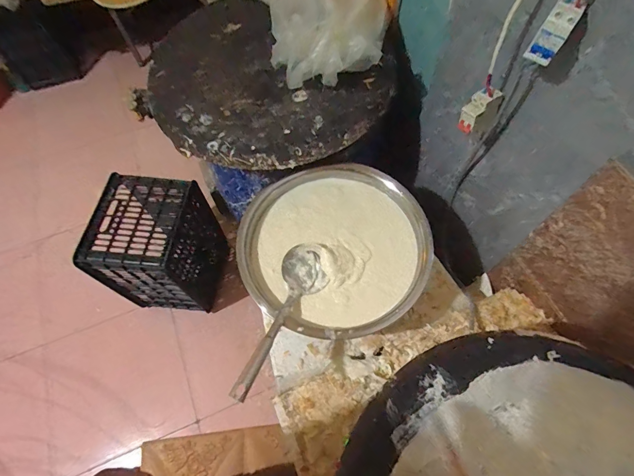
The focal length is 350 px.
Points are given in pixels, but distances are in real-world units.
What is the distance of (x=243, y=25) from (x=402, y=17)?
43.4 centimetres

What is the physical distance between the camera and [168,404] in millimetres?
1296

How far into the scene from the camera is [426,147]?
1.022 meters

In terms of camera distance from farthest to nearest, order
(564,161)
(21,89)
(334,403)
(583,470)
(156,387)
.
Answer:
(21,89) > (156,387) > (334,403) > (564,161) > (583,470)

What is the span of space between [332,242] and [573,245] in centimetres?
46.8

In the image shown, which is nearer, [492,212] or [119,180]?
[492,212]

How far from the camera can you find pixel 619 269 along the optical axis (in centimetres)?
58.5

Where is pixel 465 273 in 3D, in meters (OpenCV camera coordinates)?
(0.478, 0.113, 1.127)

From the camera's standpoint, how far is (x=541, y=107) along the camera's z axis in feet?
2.035

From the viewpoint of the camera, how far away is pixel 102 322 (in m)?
1.423

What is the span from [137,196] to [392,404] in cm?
107.0

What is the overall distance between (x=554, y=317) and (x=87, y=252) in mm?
1250

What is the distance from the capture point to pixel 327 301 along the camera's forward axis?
0.744 m

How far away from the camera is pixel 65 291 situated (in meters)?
1.474

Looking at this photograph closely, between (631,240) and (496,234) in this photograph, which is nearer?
(631,240)

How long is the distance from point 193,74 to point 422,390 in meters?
0.909

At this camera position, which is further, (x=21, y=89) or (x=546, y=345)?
(x=21, y=89)

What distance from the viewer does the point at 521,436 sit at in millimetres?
451

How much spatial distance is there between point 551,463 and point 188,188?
1.125m

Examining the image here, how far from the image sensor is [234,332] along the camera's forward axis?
145.3cm

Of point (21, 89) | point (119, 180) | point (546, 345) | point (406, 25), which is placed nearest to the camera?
point (546, 345)

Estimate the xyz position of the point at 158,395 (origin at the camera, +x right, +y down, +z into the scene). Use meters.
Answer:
(-0.593, 0.589, 1.312)

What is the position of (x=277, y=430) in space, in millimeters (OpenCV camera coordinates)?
(-139, 675, 1226)
